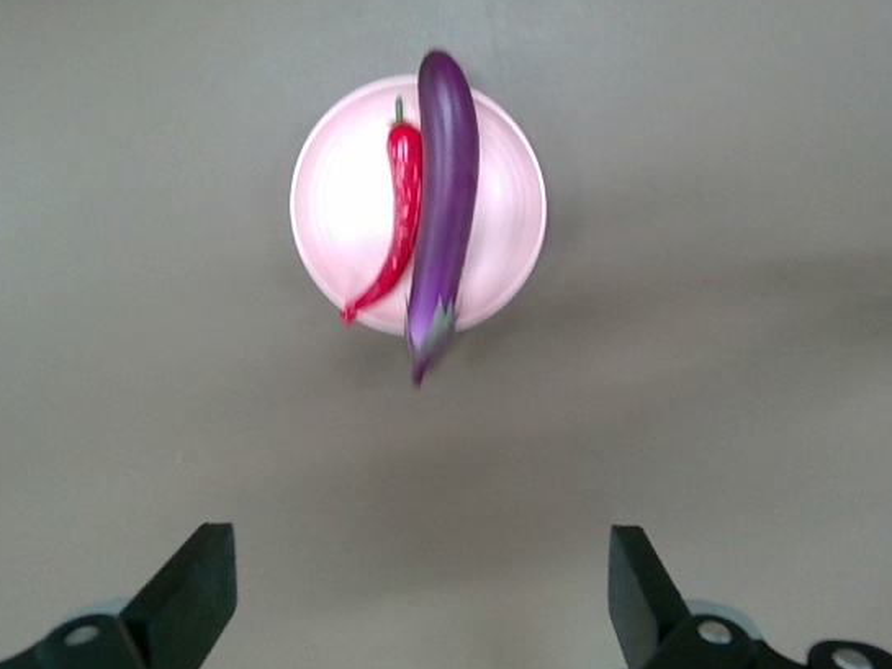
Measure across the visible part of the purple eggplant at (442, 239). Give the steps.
True span ≈ 22.3 cm
Edge pixels: (437, 359), (451, 57)
Span in the image = √((451 − 437)² + (359 − 57)²) = 302 px
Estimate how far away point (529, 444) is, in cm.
56.2
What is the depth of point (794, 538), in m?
0.587
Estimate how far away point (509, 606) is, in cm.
60.3
